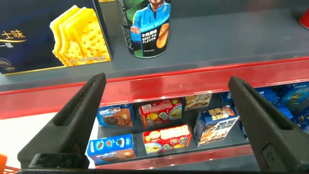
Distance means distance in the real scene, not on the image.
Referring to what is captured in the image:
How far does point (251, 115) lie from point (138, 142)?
0.485 metres

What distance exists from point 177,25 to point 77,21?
0.567ft

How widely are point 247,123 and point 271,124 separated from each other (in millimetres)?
21

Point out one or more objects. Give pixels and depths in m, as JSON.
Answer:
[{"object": "green-black can", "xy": [145, 29], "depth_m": 0.201}, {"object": "black cracker box", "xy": [53, 36], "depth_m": 0.190}]

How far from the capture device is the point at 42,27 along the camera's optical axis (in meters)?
0.181

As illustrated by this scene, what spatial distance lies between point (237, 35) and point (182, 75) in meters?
0.131

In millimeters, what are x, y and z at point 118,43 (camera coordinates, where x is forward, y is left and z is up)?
(257, 59, 74)

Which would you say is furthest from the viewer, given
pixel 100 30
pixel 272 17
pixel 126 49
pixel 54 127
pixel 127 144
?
pixel 127 144

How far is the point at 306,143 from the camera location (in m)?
0.071

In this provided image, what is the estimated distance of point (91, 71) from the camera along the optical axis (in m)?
0.218

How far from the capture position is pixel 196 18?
11.90 inches

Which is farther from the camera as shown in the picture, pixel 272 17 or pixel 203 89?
pixel 272 17

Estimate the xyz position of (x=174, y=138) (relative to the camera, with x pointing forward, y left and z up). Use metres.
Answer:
(0.469, -0.060, -0.146)

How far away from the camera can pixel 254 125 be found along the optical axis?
0.093m

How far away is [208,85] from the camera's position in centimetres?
22.9

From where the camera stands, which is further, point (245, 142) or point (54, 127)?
point (245, 142)

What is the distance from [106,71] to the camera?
218 mm

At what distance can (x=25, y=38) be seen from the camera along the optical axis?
0.611 feet
